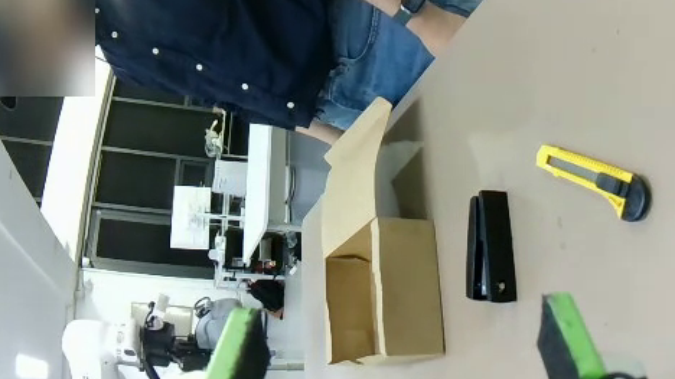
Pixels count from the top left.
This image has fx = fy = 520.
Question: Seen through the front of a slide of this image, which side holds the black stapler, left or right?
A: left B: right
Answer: B

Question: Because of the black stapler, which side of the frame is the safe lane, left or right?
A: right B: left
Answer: B

